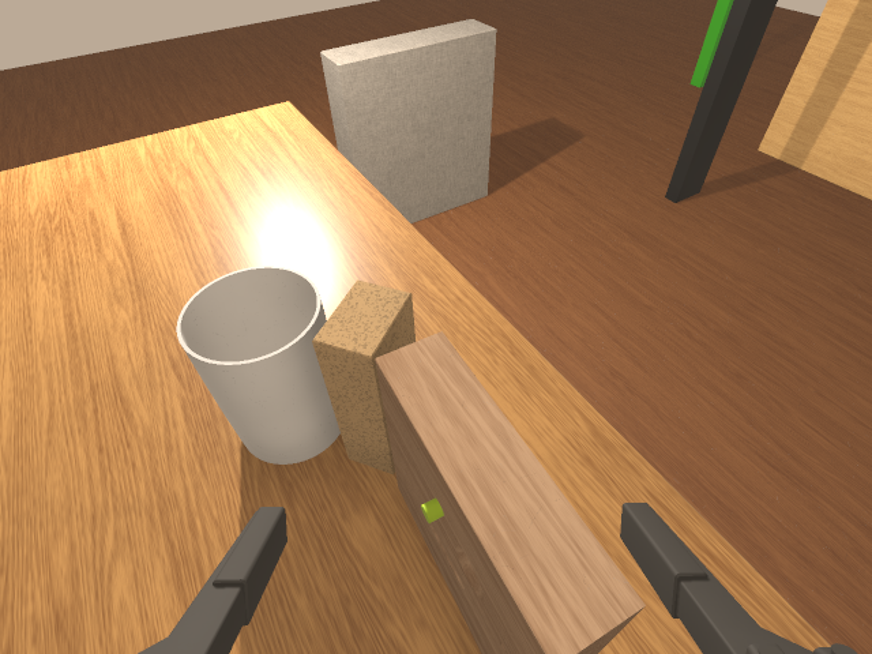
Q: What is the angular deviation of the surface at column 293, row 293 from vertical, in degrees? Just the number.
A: 0
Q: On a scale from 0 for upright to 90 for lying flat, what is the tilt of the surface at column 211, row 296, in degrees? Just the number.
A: 0
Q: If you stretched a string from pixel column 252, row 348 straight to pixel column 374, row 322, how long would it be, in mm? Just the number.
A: 163
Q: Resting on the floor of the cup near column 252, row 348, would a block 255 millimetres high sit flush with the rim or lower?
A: No.
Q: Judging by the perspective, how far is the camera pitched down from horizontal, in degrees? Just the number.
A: 46
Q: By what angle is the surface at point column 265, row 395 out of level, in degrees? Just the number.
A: 90
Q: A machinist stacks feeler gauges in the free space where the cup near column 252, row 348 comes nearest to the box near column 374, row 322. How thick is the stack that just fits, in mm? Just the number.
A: 16
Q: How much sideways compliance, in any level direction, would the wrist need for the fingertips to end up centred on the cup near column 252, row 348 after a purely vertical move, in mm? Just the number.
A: 224
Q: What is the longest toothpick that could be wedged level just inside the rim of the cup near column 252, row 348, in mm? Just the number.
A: 91
